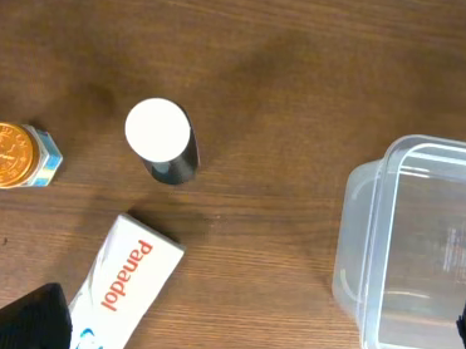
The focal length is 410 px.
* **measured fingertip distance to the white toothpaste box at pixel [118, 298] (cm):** 20.0
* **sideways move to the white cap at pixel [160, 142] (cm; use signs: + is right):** -5.3
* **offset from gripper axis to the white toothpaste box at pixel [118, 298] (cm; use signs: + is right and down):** (-9.7, 12.2)
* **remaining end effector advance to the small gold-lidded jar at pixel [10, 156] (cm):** 14.6
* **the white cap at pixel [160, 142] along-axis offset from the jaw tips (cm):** 10.9
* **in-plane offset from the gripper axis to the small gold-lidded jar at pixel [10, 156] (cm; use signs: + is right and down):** (-15.4, 3.2)
